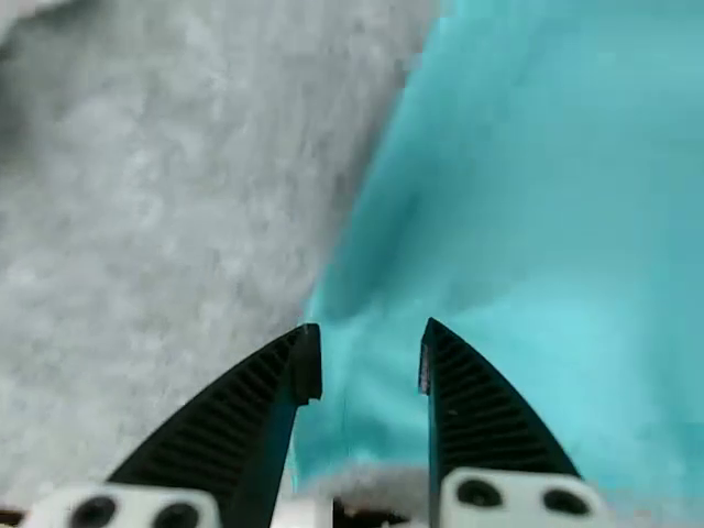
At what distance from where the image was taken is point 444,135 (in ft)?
0.363

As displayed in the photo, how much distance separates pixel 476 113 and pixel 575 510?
76 millimetres

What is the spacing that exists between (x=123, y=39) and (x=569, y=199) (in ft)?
0.331

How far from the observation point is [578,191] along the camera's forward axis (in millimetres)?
116

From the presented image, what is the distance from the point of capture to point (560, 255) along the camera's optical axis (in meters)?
0.124

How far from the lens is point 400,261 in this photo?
5.15 inches

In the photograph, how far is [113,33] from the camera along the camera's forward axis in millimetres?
94

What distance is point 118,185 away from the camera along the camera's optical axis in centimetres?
11.5

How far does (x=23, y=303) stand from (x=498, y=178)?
129 mm

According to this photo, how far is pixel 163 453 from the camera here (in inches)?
3.35

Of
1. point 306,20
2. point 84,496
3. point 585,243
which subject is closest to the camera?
point 84,496

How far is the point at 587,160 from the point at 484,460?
0.069m

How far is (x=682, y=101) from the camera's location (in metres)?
0.103

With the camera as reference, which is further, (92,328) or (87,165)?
(92,328)

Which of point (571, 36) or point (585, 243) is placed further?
point (585, 243)

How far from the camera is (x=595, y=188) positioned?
11.5 cm

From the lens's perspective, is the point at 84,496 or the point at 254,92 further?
the point at 254,92

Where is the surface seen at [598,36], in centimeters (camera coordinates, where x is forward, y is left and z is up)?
(9.5, -4.9, 4.2)

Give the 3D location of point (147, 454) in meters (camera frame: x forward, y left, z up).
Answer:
(0.085, 0.032, -0.033)

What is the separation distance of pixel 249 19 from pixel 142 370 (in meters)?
0.113

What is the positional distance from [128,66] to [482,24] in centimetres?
6.9

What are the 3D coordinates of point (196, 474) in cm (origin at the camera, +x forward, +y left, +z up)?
(8.1, 2.3, -3.5)

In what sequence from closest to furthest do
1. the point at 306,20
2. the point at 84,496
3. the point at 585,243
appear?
the point at 84,496 < the point at 306,20 < the point at 585,243
